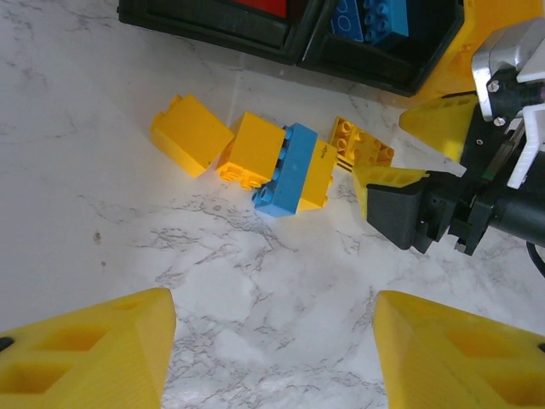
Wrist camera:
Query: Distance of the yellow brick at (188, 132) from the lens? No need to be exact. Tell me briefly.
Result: About 8 inches from the camera.
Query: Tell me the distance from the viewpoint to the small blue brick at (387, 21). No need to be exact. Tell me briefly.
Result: About 11 inches.
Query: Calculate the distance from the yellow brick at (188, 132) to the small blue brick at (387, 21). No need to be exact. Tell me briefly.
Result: My estimate is 8 inches.
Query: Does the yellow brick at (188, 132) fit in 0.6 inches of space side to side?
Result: no
